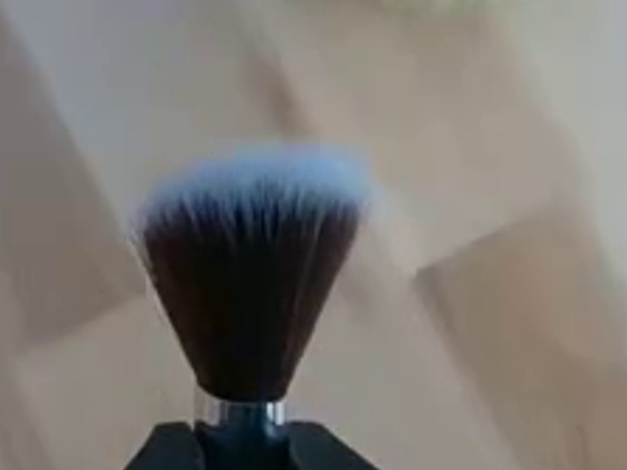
<question>Could you estimate how far the spot at (594, 277) is from the camera? [inches]</question>
<answer>Estimated at 7.2 inches.</answer>
<question>Could you estimate how far the spot at (406, 237) is from the camera? [inches]</question>
<answer>Estimated at 6.9 inches.</answer>
<question>Could you estimate how far the spot at (32, 237) is from the camera? [inches]</question>
<answer>Estimated at 6.2 inches.</answer>
<question>Could you estimate how far the spot at (524, 457) is from the camera? [inches]</question>
<answer>Estimated at 6.6 inches.</answer>
